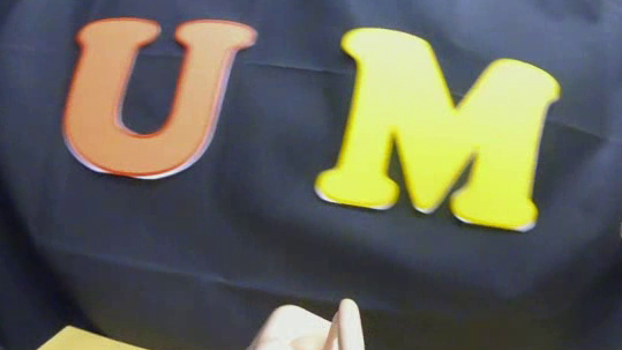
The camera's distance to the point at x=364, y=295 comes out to 19.8 inches.
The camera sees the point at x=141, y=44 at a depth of 20.2 inches.
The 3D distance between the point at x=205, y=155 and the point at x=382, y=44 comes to 12.2 inches.
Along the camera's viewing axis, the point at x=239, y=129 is 20.0 inches out.
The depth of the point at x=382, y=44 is 19.4 inches.
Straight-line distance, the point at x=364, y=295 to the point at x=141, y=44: 22.2 inches.
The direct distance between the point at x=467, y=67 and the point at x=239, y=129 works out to 13.7 inches.
